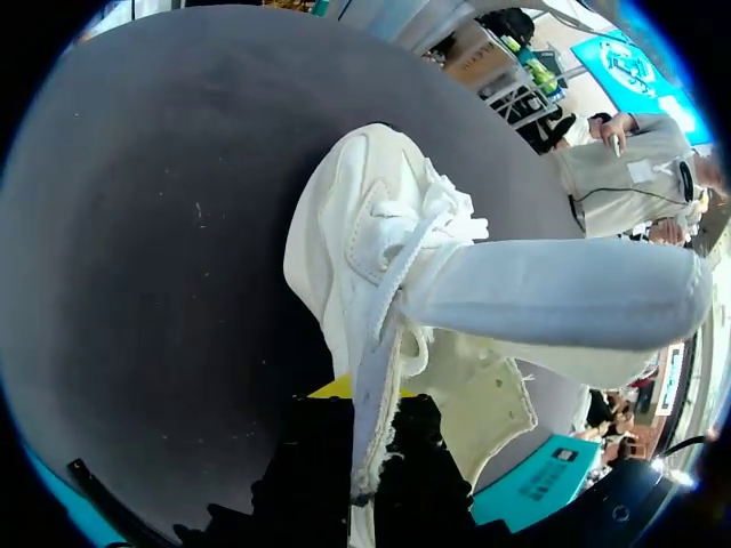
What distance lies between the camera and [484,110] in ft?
0.995

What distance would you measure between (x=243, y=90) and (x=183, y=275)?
0.526 feet

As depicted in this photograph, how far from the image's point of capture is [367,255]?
95 mm

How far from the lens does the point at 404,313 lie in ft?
0.258

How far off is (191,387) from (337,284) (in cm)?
11.7

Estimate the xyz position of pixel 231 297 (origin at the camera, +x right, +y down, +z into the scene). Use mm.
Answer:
(-81, 11, 132)

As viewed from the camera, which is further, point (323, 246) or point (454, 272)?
point (323, 246)

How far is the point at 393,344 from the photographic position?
2.97 inches

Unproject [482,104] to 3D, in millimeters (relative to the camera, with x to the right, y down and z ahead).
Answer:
(211, -309, 305)

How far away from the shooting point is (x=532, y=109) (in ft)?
3.890

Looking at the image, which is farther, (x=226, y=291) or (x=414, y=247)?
(x=226, y=291)

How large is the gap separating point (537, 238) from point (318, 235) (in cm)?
36.9

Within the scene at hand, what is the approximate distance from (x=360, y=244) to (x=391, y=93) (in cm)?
22.3

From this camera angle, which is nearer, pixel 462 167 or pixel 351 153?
pixel 351 153

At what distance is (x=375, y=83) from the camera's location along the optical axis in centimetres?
20.0

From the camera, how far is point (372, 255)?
0.305 feet

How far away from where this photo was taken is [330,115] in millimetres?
173

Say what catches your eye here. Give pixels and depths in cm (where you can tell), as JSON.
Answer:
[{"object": "insole", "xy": [548, 297]}, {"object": "shoe", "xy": [366, 228], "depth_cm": 10.1}]
